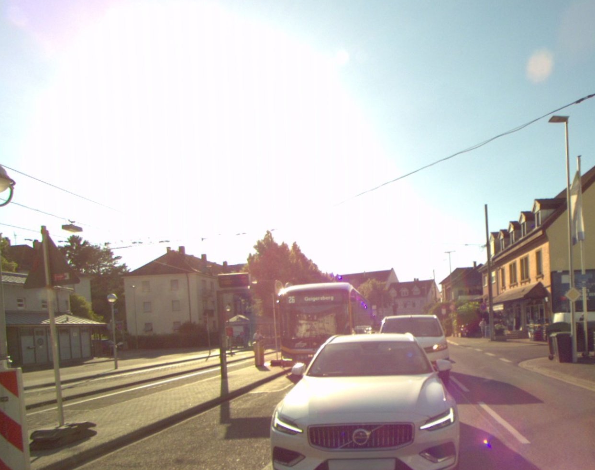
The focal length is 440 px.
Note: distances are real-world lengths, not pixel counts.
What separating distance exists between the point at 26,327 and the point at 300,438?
3206cm

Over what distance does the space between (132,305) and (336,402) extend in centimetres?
6679

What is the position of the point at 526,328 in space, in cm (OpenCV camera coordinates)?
(1864, 712, 3188)

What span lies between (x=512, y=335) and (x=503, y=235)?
1153cm

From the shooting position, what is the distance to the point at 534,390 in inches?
360

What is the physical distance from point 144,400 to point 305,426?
32.2 ft

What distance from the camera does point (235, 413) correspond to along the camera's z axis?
29.5 feet

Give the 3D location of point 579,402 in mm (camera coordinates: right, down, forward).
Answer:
(5656, 3240, 7354)

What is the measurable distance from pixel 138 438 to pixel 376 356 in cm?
418

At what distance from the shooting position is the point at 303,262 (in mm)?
70230

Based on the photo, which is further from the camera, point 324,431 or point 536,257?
point 536,257

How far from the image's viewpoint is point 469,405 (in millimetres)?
7778

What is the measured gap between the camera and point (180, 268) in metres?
65.8

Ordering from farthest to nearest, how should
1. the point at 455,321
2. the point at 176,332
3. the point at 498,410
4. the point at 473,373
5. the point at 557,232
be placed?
the point at 176,332, the point at 455,321, the point at 557,232, the point at 473,373, the point at 498,410

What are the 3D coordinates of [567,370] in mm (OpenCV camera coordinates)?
(8283, 3950, 11513)

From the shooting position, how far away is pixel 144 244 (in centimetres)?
1874

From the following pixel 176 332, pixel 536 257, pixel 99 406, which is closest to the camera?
pixel 99 406

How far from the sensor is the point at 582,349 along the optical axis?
14.6 meters

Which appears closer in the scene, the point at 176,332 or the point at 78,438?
the point at 78,438

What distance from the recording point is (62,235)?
47.6 feet

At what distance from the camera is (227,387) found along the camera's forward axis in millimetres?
12388

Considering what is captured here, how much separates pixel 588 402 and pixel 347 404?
654cm

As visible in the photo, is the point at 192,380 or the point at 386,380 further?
the point at 192,380
